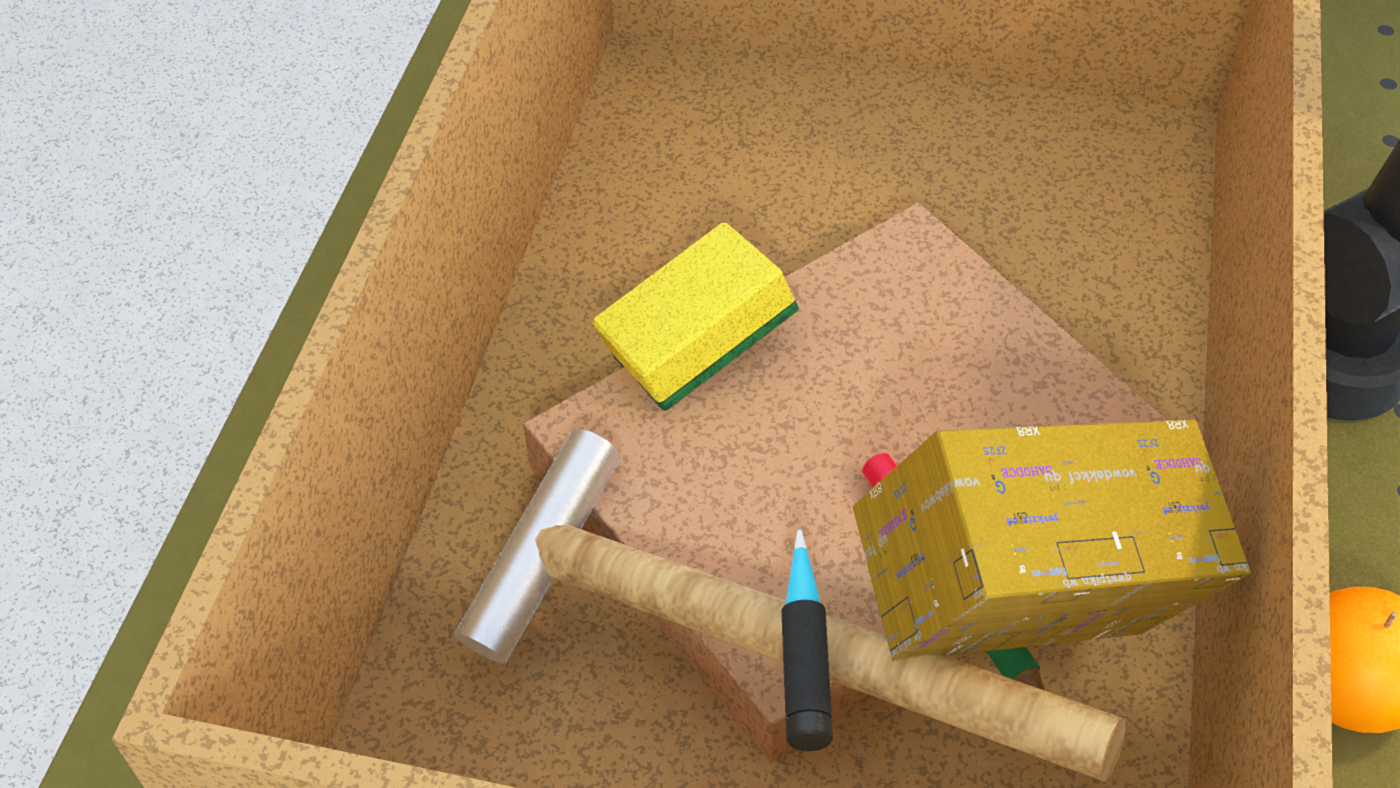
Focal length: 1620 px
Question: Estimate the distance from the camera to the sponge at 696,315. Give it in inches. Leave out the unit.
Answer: 30.7

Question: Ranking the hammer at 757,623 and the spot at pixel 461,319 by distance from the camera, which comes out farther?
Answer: spot at pixel 461,319

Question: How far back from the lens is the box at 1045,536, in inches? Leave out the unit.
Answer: 23.6

